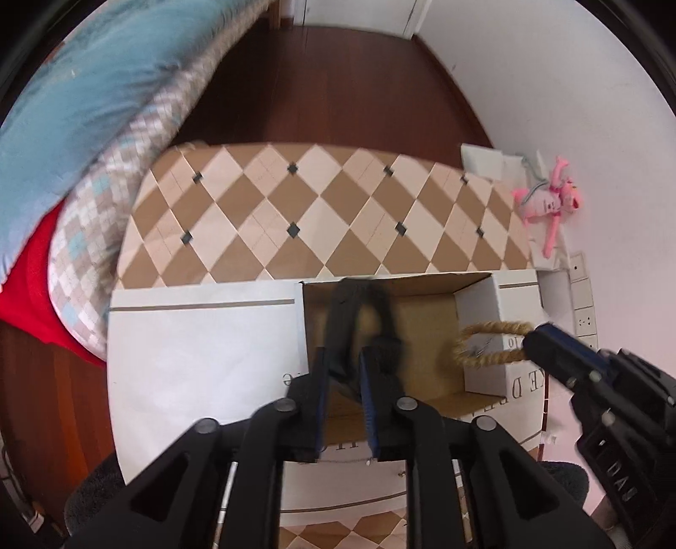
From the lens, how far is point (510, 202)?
338 mm

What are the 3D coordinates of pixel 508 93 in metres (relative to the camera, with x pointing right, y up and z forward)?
(0.730, 0.836, 0.706)

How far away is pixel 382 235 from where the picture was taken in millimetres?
282

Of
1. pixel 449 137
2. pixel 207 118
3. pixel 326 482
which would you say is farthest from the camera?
pixel 449 137

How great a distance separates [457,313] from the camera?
0.882 ft

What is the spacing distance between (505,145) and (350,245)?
1.06 m

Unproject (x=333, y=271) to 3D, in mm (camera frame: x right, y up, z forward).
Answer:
(-6, 16, 263)

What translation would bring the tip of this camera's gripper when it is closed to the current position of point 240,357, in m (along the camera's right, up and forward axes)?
(-0.094, -0.032, 0.098)

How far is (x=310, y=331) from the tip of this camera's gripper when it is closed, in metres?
0.11

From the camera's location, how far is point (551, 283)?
0.69 meters

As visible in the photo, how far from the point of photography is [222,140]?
792 mm

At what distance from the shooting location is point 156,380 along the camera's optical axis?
20.5cm

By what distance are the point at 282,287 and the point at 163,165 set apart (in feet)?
0.80

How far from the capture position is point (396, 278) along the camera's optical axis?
0.657 feet

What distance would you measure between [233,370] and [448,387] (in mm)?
222

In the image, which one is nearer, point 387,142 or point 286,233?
point 286,233

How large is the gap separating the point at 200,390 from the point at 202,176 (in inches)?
9.66

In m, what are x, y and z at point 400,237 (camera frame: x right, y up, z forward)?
(0.068, 0.055, 0.284)

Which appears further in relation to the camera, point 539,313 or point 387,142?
point 387,142

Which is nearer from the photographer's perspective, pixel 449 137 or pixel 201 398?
pixel 201 398

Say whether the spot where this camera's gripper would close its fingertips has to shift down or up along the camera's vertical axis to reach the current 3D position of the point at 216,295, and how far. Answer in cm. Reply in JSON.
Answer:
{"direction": "up", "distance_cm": 2.6}

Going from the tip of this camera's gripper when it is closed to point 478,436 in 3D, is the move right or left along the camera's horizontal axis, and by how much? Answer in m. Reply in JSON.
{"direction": "right", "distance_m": 0.042}

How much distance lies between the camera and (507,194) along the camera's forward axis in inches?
13.44

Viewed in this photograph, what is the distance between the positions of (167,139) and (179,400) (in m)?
0.41

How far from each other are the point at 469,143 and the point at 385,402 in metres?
1.34

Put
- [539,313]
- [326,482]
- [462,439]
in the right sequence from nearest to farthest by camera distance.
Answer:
1. [462,439]
2. [326,482]
3. [539,313]

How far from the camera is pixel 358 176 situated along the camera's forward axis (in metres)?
0.30
